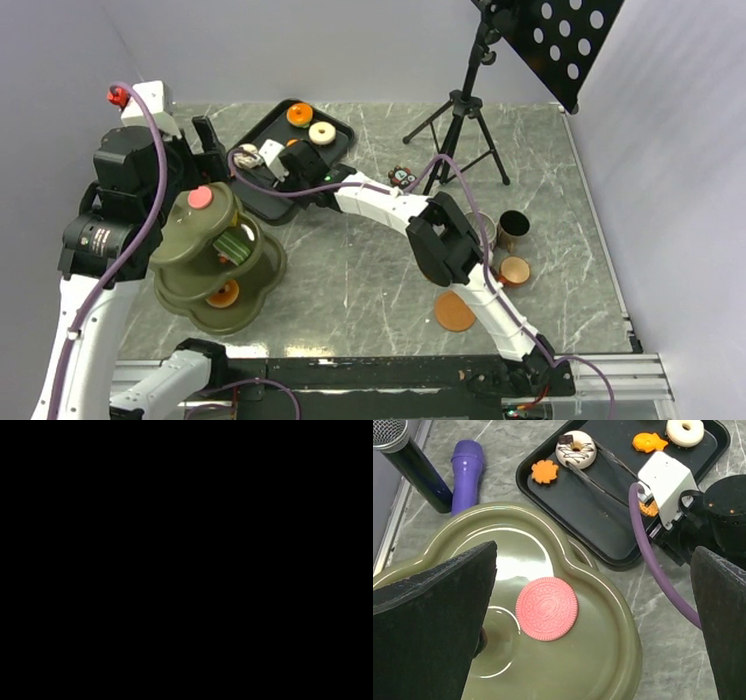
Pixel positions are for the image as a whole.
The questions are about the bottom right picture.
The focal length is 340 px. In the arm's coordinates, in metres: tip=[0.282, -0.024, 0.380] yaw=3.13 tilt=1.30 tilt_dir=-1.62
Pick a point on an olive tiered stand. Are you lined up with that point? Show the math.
Olive tiered stand: at (591, 681)
Where the gripper would land if it went straight down: (578, 593)
Error right in the image ≈ 0.012 m
Error up in the image ≈ -0.059 m
Image right, in the arm's axes = (cos(yaw), sin(yaw)) = (cos(3.13), sin(3.13)) = (-1.000, 0.012)
Image up, in the arm's axes = (-sin(yaw), cos(yaw)) = (-0.012, -1.000)
Move = error right × image right + error up × image up = 0.012 × (-1.000, 0.012) + (-0.059) × (-0.012, -1.000) = (-0.011, 0.059) m
Goal = tip + move = (0.282, -0.024) + (-0.011, 0.059) = (0.271, 0.035) m
Distance to move = √((-0.011)² + 0.059²) = 0.060 m
Lined up (within 0.02 m)? 0.060 ≥ 0.02, so no
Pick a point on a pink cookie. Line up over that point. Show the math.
Pink cookie: at (546, 607)
Where the gripper would land if it went straight down: (578, 593)
Error right in the image ≈ -0.023 m
Error up in the image ≈ -0.011 m
Image right, in the arm's axes = (cos(yaw), sin(yaw)) = (cos(3.13), sin(3.13)) = (-1.000, 0.012)
Image up, in the arm's axes = (-sin(yaw), cos(yaw)) = (-0.012, -1.000)
Move = error right × image right + error up × image up = -0.023 × (-1.000, 0.012) + (-0.011) × (-0.012, -1.000) = (0.023, 0.011) m
Goal = tip + move = (0.282, -0.024) + (0.023, 0.011) = (0.305, -0.013) m
Distance to move = √(0.023² + 0.011²) = 0.025 m
Lined up already (within 0.02 m)? 0.025 ≥ 0.02, so no
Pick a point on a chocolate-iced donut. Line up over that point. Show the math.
Chocolate-iced donut: at (578, 450)
Where the gripper would land if it went straight down: (578, 593)
Error right in the image ≈ -0.001 m
Error up in the image ≈ 0.272 m
Image right, in the arm's axes = (cos(yaw), sin(yaw)) = (cos(3.13), sin(3.13)) = (-1.000, 0.012)
Image up, in the arm's axes = (-sin(yaw), cos(yaw)) = (-0.012, -1.000)
Move = error right × image right + error up × image up = -0.001 × (-1.000, 0.012) + 0.272 × (-0.012, -1.000) = (-0.002, -0.272) m
Goal = tip + move = (0.282, -0.024) + (-0.002, -0.272) = (0.280, -0.296) m
Distance to move = √((-0.002)² + (-0.272)²) = 0.272 m
Lined up already (within 0.02 m)? 0.272 ≥ 0.02, so no
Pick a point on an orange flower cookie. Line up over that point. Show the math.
Orange flower cookie: at (545, 471)
Where the gripper would land if it went straight down: (578, 593)
Error right in the image ≈ -0.052 m
Error up in the image ≈ 0.235 m
Image right, in the arm's axes = (cos(yaw), sin(yaw)) = (cos(3.13), sin(3.13)) = (-1.000, 0.012)
Image up, in the arm's axes = (-sin(yaw), cos(yaw)) = (-0.012, -1.000)
Move = error right × image right + error up × image up = -0.052 × (-1.000, 0.012) + 0.235 × (-0.012, -1.000) = (0.049, -0.236) m
Goal = tip + move = (0.282, -0.024) + (0.049, -0.236) = (0.331, -0.260) m
Distance to move = √(0.049² + (-0.236)²) = 0.241 m
Lined up already (within 0.02 m)? 0.241 ≥ 0.02, so no
